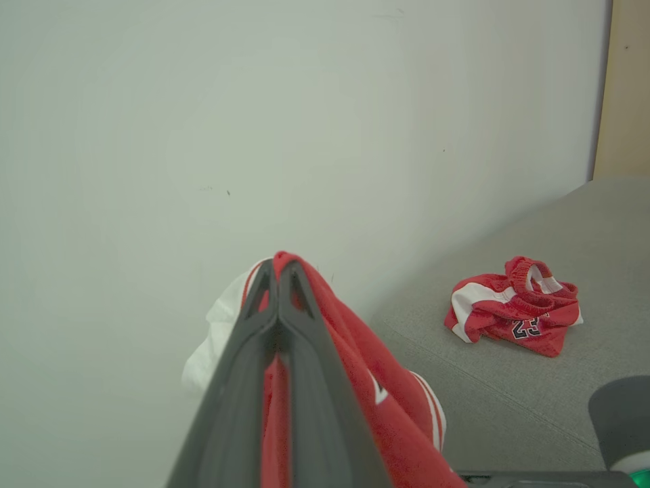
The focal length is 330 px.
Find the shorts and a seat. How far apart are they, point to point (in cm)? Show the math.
Shorts: at (514, 314), depth ≈ 45.3 cm
Seat: at (619, 245), depth ≈ 61.7 cm
Difference across the image ≈ 35.8 cm
Depth difference = 61.7 − 45.3 = 16.4 cm
Straight-line distance = √(difference across the image² + depth difference²) = √(35.8² + 16.4²) = 39.4 cm
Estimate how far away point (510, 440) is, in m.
0.409
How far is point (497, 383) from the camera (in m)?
0.437
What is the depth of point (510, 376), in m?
0.434
